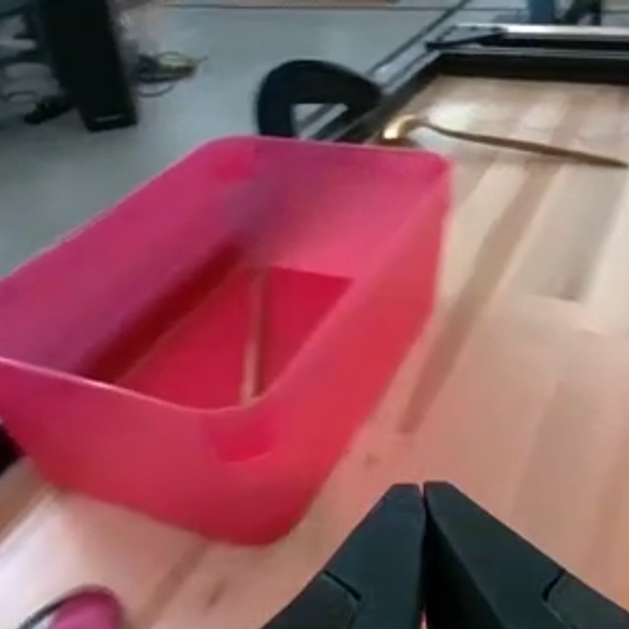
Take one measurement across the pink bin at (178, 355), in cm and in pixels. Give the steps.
Physical size ≈ 18.5 cm
Edges: (42, 471), (448, 206)
Size in the image = √((448 − 42)² + (471 − 206)²) = 485 px
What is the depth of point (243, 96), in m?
3.438
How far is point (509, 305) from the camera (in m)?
0.330
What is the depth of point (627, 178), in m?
0.428
